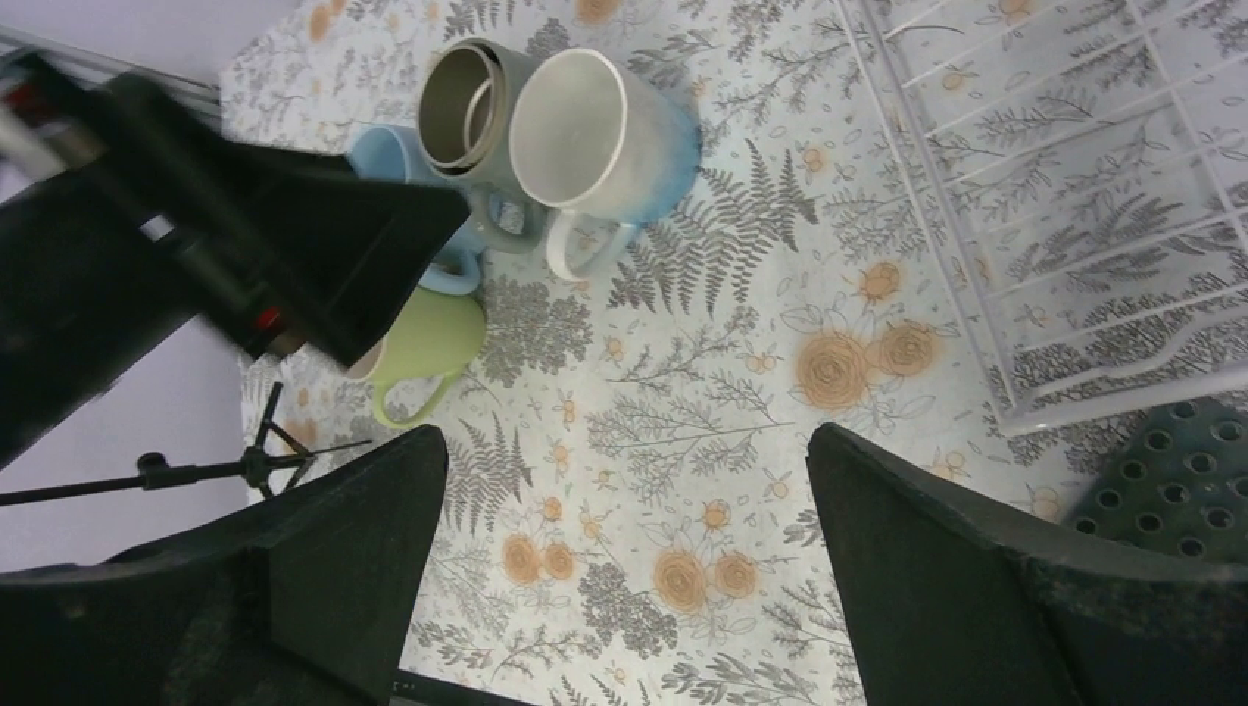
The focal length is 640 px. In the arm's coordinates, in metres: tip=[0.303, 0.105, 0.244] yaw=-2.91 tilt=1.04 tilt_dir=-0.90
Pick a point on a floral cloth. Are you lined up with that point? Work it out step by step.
Floral cloth: at (630, 587)
Going straight down, the gripper lands at: (890, 398)
Offset right in the image ≈ -0.174 m
Offset up in the image ≈ -0.136 m
Image right, in the arm's axes = (cos(yaw), sin(yaw)) = (cos(-2.91), sin(-2.91)) = (-0.973, -0.230)
Image up, in the arm's axes = (-sin(yaw), cos(yaw)) = (0.230, -0.973)
Move = offset right × image right + offset up × image up = -0.174 × (-0.973, -0.230) + (-0.136) × (0.230, -0.973) = (0.138, 0.172) m
New position = tip + move = (0.303, 0.105) + (0.138, 0.172) = (0.441, 0.277) m
Length of the move = √(0.138² + 0.172²) = 0.221 m
Lined up (within 0.02 m)? 0.221 ≥ 0.02, so no
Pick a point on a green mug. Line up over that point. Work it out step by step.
Green mug: at (430, 341)
Going straight down, the gripper lands at: (890, 398)
Offset right in the image ≈ -0.309 m
Offset up in the image ≈ 0.037 m
Image right, in the arm's axes = (cos(yaw), sin(yaw)) = (cos(-2.91), sin(-2.91)) = (-0.973, -0.230)
Image up, in the arm's axes = (-sin(yaw), cos(yaw)) = (0.230, -0.973)
Move = offset right × image right + offset up × image up = -0.309 × (-0.973, -0.230) + 0.037 × (0.230, -0.973) = (0.309, 0.035) m
New position = tip + move = (0.303, 0.105) + (0.309, 0.035) = (0.612, 0.140) m
Length of the move = √(0.309² + 0.035²) = 0.311 m
Lined up already (within 0.02 m)? 0.311 ≥ 0.02, so no
